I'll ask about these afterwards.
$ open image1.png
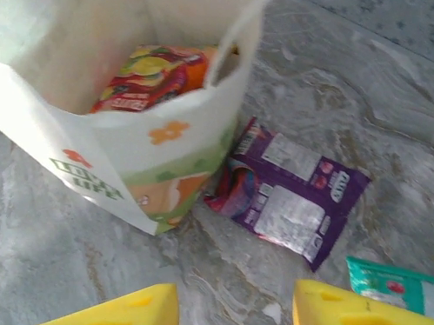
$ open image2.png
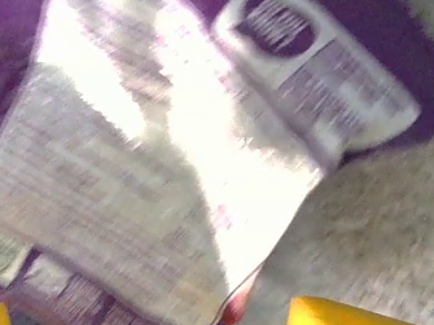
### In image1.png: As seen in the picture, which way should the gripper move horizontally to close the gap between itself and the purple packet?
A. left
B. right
B

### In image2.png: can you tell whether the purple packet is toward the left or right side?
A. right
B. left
B

